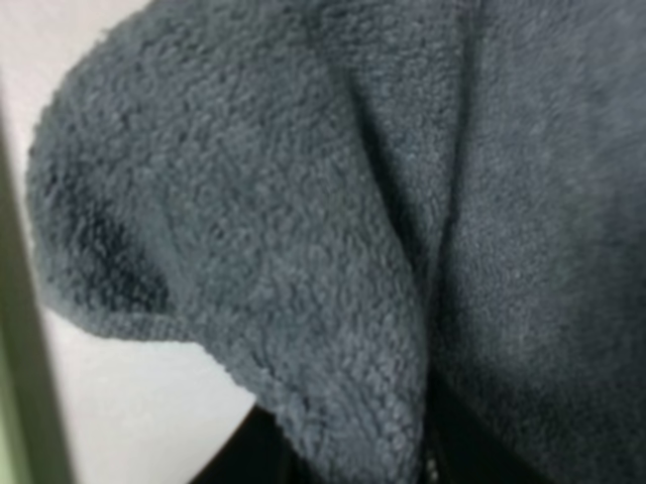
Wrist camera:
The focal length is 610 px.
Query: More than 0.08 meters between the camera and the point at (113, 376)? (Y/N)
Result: Y
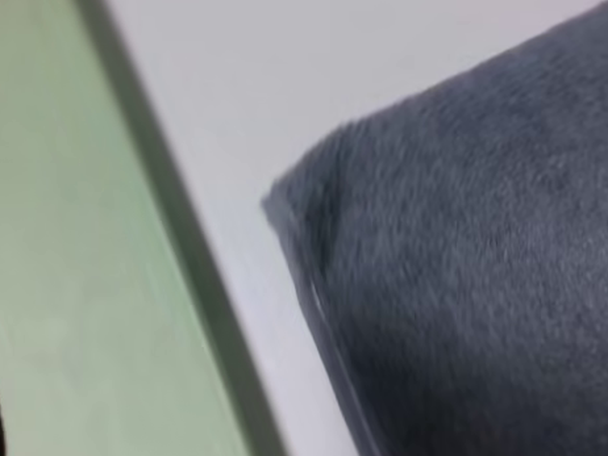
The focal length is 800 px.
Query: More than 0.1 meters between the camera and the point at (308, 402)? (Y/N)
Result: Y
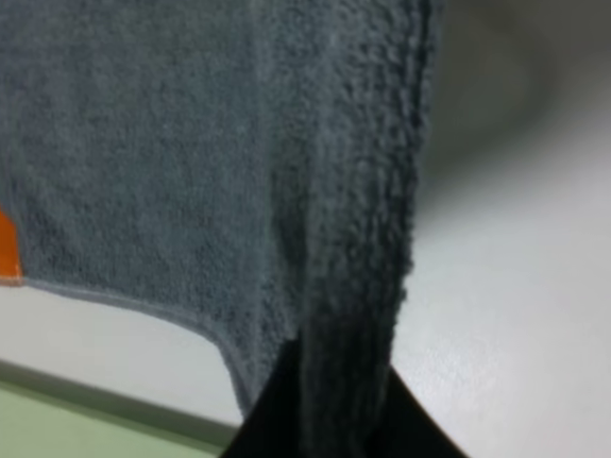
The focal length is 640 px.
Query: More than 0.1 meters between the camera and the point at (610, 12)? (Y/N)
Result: Y
